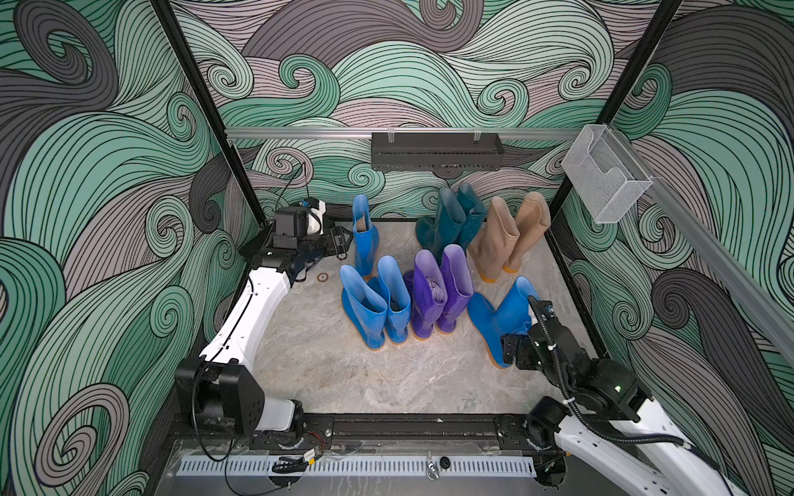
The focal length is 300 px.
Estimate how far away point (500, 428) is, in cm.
74.7
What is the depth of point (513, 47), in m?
0.807
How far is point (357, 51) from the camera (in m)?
0.812
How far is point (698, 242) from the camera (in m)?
0.639
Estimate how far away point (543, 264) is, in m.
1.100
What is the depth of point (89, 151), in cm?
56.3
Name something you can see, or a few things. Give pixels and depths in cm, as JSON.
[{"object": "small blue boot orange sole", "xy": [367, 236], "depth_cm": 85.1}, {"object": "beige boot standing back", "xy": [489, 249], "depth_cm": 95.7}, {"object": "teal boot standing back", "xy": [437, 232], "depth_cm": 98.7}, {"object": "blue boot", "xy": [366, 313], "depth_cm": 69.4}, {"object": "large blue boot front", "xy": [398, 313], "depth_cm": 67.8}, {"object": "beige boot lying centre", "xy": [534, 215], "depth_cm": 91.8}]
